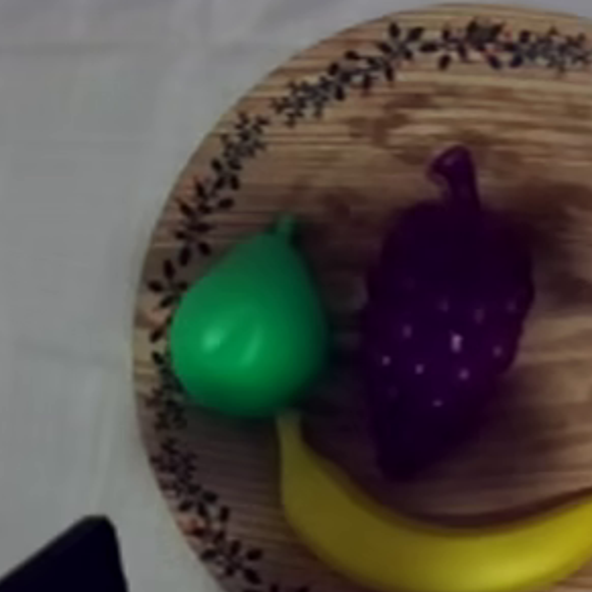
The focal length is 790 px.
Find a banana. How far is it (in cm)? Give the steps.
Position in the image: (418, 560)
Opposite edges: (281, 489), (583, 563)
Span in the image = √((583 - 281)² + (563 - 489)²) = 311 px
Physical span ≈ 12.7 cm
Depth = focal length · physical span / span in the image = 790 · 12.7 / 311 = 32.3 cm
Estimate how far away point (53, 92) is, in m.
0.369
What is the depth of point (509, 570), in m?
0.299
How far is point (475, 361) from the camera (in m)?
0.293
